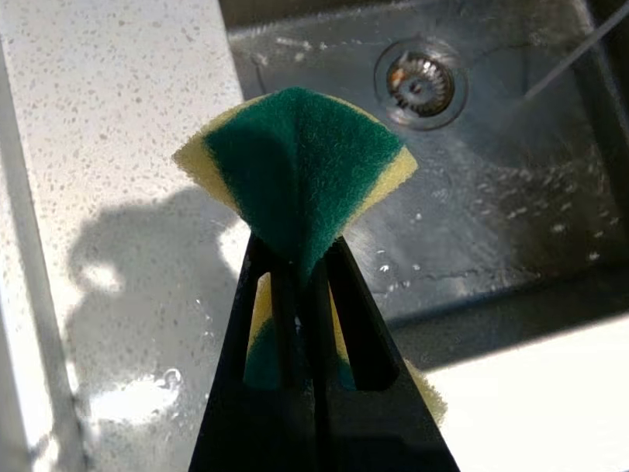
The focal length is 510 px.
Operator: Do you think the point at <525, 128> or the point at <31, 237> is closer to the camera?
Robot: It's the point at <31, 237>.
Operator: Work out how far the point at <177, 310> is from the camera's viewpoint. (Unit: millimetres)
Robot: Roughly 321 millimetres.
Operator: Depth to the point at <533, 218>, please. (Unit: millimetres)
Robot: Around 636 millimetres.
Operator: What's the camera depth reading for the point at <188, 298>? (Unit: millimetres)
Robot: Somewhere near 324 millimetres.
